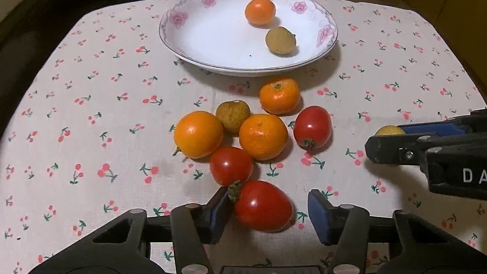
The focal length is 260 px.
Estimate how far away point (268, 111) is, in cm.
21.1
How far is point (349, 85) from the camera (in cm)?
24.6
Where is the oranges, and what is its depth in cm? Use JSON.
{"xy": [262, 136], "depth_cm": 17.2}
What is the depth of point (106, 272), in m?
0.052
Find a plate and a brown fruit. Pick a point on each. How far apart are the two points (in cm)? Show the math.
Plate: pixel (190, 41), depth ≈ 25.0 cm
Brown fruit: pixel (280, 40), depth ≈ 23.7 cm
Gap in the image plane ≈ 9.4 cm
Depth gap = 25.0 - 23.7 = 1.3 cm
Distance = √(gap in the image plane² + depth gap²) = √(9.4² + 1.3²) = 9.5 cm
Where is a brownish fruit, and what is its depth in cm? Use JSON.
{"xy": [233, 116], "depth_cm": 18.5}
